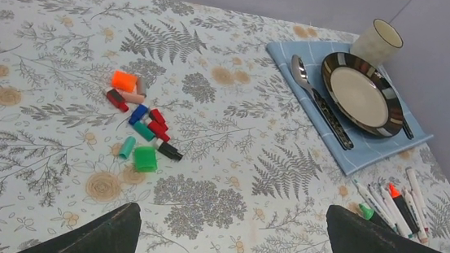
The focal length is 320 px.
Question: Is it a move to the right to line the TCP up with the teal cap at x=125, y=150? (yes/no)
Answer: no

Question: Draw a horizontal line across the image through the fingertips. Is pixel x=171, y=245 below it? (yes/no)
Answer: yes

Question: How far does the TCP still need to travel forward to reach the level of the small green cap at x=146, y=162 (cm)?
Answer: approximately 18.8 cm

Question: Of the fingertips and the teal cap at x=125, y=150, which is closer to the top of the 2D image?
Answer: the teal cap at x=125, y=150

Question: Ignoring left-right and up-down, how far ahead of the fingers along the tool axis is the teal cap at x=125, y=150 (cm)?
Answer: approximately 20.2 cm

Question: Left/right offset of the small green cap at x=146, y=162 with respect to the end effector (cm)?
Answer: left by 11.5 cm

